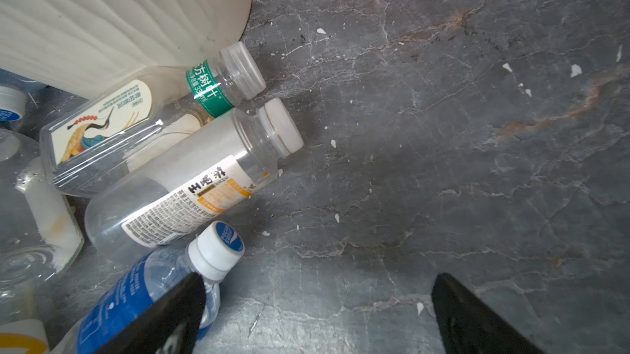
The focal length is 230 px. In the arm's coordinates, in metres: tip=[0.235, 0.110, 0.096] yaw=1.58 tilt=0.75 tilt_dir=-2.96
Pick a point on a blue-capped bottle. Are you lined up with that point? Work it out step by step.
Blue-capped bottle: pixel (214, 251)
Going straight down, the gripper lands at: (336, 252)
Error right in the image ≈ -0.071 m
Error up in the image ≈ 0.006 m
Image right, in the arm's axes = (cos(yaw), sin(yaw)) = (cos(1.58), sin(1.58)) = (-0.009, 1.000)
Image up, in the arm's axes = (-sin(yaw), cos(yaw)) = (-1.000, -0.009)
Move = error right × image right + error up × image up = -0.071 × (-0.009, 1.000) + 0.006 × (-1.000, -0.009) = (-0.005, -0.071) m
New position = tip + move = (0.235, 0.110) + (-0.005, -0.071) = (0.230, 0.039) m
Length of the move = √((-0.005)² + (-0.071)²) = 0.071 m
Lined up (within 0.02 m)? 0.071 ≥ 0.02, so no
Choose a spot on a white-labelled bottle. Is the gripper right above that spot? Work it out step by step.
White-labelled bottle: pixel (219, 165)
Going straight down, the gripper lands at: (336, 252)
Error right in the image ≈ -0.067 m
Error up in the image ≈ 0.054 m
Image right, in the arm's axes = (cos(yaw), sin(yaw)) = (cos(1.58), sin(1.58)) = (-0.009, 1.000)
Image up, in the arm's axes = (-sin(yaw), cos(yaw)) = (-1.000, -0.009)
Move = error right × image right + error up × image up = -0.067 × (-0.009, 1.000) + 0.054 × (-1.000, -0.009) = (-0.053, -0.067) m
New position = tip + move = (0.235, 0.110) + (-0.053, -0.067) = (0.182, 0.043) m
Length of the move = √((-0.053)² + (-0.067)²) = 0.085 m
Lined up (within 0.02 m)? 0.085 ≥ 0.02, so no
